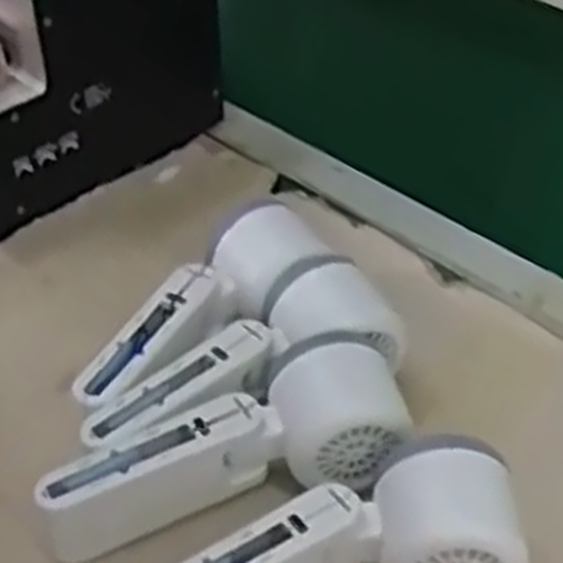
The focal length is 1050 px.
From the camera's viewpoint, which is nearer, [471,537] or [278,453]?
[471,537]

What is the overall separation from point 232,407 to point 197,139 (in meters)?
0.268

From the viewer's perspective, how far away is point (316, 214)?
60.7 centimetres

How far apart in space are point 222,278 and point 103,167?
148 mm

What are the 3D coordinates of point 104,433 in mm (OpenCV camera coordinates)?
(-77, 66, 456)

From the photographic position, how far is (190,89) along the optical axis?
65.4 cm

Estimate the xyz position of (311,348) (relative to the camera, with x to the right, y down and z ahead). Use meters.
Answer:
(0.014, 0.031, 0.483)

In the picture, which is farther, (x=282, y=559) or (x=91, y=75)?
(x=91, y=75)

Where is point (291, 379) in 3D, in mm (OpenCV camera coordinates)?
(5, 44, 474)

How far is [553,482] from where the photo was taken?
47.7cm

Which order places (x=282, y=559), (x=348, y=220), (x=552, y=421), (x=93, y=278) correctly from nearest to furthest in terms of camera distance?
(x=282, y=559) → (x=552, y=421) → (x=93, y=278) → (x=348, y=220)

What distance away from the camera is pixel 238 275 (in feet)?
1.753

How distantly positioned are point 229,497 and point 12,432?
103 mm

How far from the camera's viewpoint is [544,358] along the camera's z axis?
0.536 m

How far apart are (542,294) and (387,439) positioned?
6.76 inches

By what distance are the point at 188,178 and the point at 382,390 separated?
23.7 cm

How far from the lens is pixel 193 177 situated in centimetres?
65.6

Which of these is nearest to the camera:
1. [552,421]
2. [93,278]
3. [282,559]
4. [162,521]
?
[282,559]

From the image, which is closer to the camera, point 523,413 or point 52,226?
point 523,413

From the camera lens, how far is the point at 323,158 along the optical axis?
67.6 cm

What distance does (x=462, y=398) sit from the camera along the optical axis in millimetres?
511

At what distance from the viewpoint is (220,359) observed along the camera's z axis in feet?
1.593
